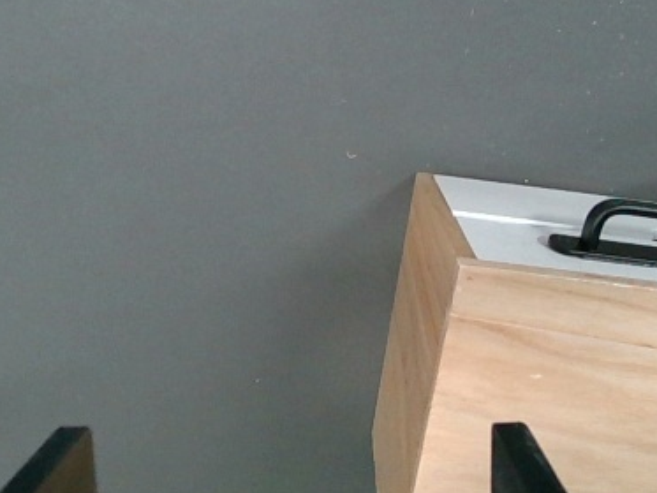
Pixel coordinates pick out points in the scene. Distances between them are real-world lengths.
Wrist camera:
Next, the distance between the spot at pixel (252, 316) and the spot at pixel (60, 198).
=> 19.3 centimetres
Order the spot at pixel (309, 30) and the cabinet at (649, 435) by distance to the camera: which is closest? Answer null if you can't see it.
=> the cabinet at (649, 435)
